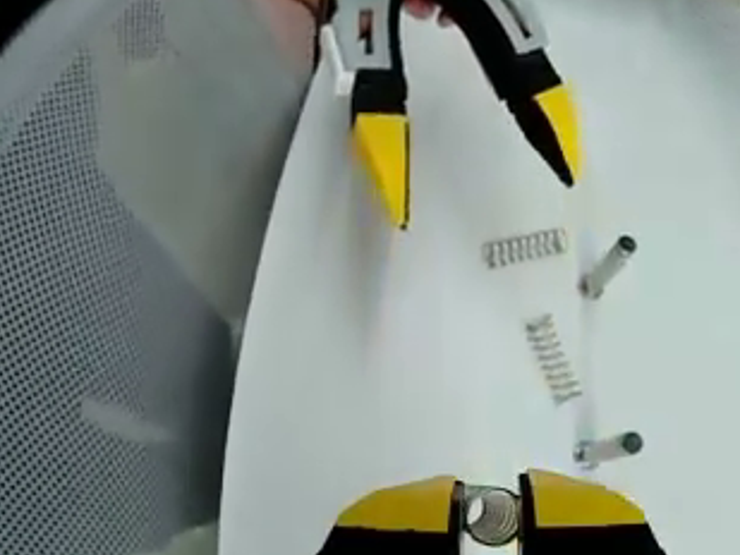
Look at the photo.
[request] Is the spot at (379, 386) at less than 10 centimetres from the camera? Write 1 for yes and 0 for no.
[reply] 0
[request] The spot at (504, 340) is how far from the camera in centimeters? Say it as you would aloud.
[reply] Twenty-eight centimetres
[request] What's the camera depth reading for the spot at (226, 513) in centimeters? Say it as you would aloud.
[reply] Twenty-four centimetres
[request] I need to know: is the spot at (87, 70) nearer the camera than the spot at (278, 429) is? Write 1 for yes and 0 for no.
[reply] 1
